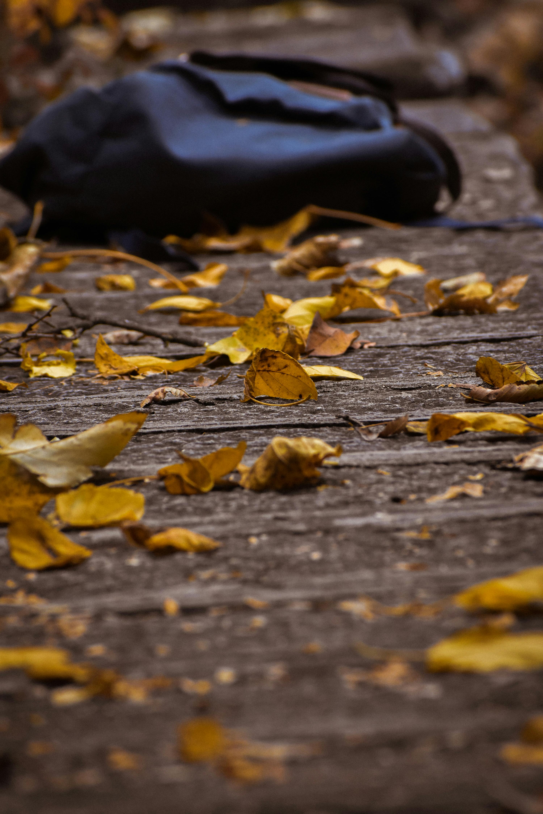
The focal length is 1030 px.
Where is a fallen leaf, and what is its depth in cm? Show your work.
Location: (138, 362)
Edges: (94, 359), (204, 360)
Apparent size = √((204 - 94)² + (360 - 359)²) = 110 px
True size ≈ 6.5 cm
Distance from the camera = focal length × true size / apparent size = 1030 × 6.5 / 110 = 60.9 cm
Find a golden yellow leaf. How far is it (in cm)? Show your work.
Location: (67, 450)
Edges: (0, 455), (138, 429)
Apparent size = √((138 - 0)² + (455 - 429)²) = 140 px
True size ≈ 6.4 cm
Distance from the camera = focal length × true size / apparent size = 1030 × 6.4 / 140 = 47.1 cm
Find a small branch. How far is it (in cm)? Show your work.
Location: (128, 326)
Edges: (62, 300), (202, 346)
Apparent size = √((202 - 62)² + (346 - 300)²) = 147 px
True size ≈ 9.0 cm
Distance from the camera = focal length × true size / apparent size = 1030 × 9.0 / 147 = 63.1 cm
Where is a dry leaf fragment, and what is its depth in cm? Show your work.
Location: (287, 464)
Edges: (239, 481), (339, 445)
Apparent size = √((339 - 239)² + (481 - 445)²) = 106 px
True size ≈ 4.8 cm
Distance from the camera = focal length × true size / apparent size = 1030 × 4.8 / 106 = 46.6 cm
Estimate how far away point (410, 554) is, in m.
0.420
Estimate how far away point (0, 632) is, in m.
0.392
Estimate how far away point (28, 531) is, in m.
0.428
